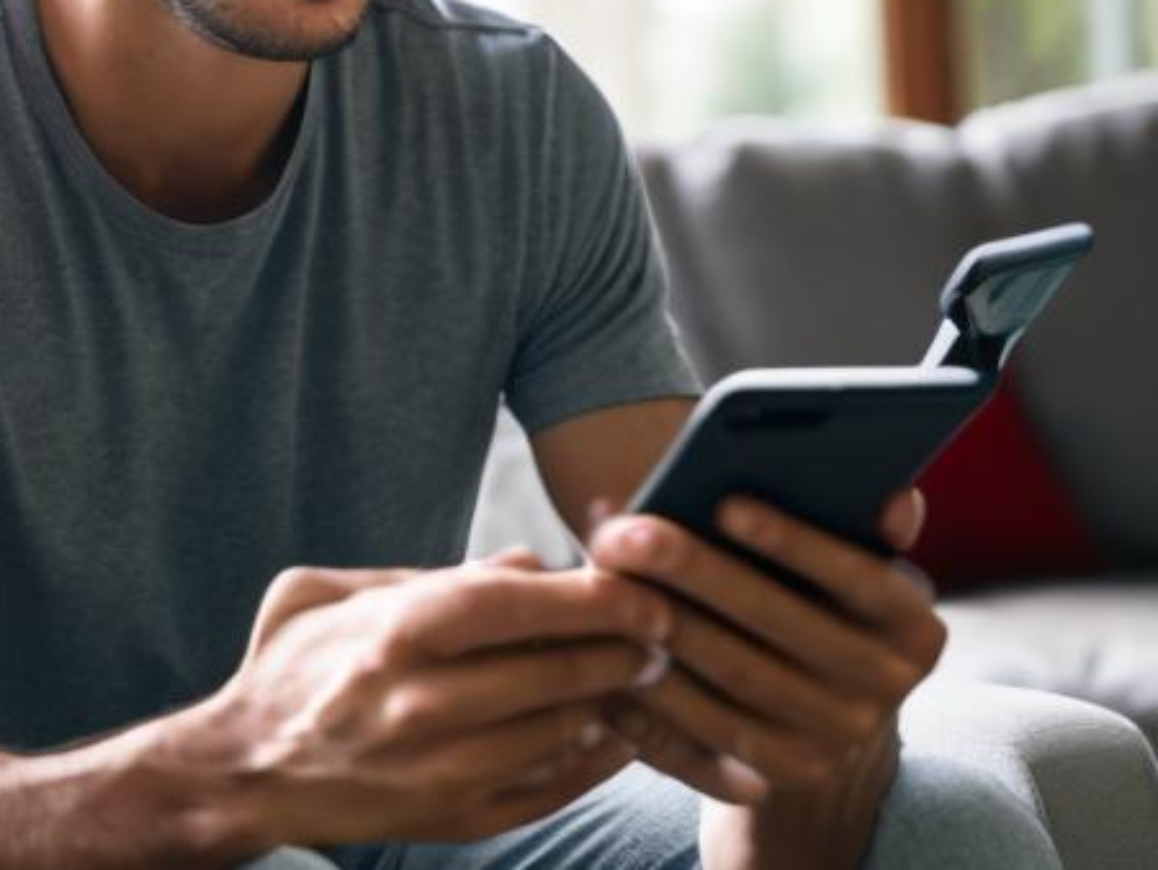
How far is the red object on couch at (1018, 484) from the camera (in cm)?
259.0
